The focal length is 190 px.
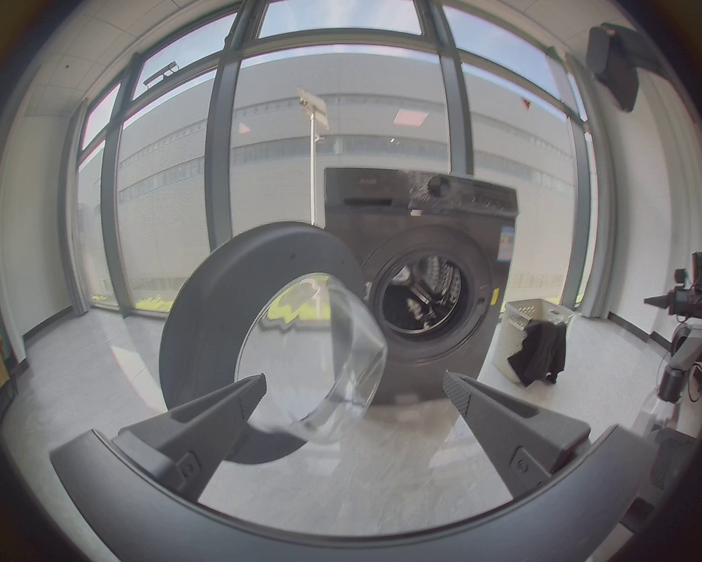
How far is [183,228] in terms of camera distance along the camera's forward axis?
39.07 inches

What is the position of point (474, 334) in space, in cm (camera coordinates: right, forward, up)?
(43.1, 58.1, -19.0)

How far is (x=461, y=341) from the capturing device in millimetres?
593

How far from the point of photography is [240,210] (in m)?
1.044

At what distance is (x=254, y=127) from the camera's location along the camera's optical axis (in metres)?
0.917

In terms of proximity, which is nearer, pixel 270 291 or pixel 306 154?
pixel 270 291

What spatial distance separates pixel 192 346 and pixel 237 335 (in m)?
0.054

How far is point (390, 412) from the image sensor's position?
0.657 m

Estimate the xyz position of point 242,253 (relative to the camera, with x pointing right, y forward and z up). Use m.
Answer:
(-0.121, 0.194, 0.031)

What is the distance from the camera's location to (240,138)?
93.1 centimetres

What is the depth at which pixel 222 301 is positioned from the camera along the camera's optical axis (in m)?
0.179

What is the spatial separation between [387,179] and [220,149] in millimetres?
1131

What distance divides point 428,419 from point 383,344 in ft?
1.706

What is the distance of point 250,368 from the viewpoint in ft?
0.696

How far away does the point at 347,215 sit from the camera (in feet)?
1.529

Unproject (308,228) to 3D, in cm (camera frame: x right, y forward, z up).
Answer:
(-6.5, 27.9, 8.0)

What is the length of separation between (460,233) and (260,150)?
1195mm

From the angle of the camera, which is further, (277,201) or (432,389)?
(277,201)

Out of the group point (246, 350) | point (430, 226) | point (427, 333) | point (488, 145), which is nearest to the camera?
point (246, 350)

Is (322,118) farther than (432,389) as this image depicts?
Yes

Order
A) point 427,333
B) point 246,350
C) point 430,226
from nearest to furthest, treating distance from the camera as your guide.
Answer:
point 246,350
point 430,226
point 427,333

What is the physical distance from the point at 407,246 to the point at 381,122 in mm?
952

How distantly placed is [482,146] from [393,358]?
1334 millimetres
